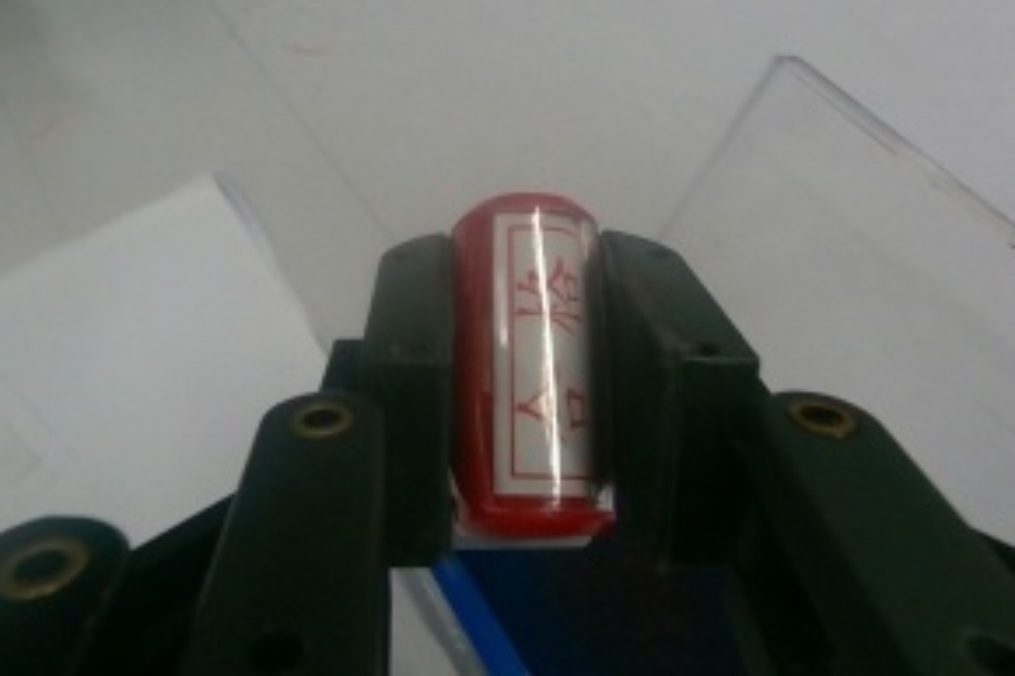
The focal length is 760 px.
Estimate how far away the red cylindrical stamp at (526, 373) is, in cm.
9.9
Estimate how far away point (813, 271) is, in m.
0.242
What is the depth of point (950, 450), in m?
0.209
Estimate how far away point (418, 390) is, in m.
0.076
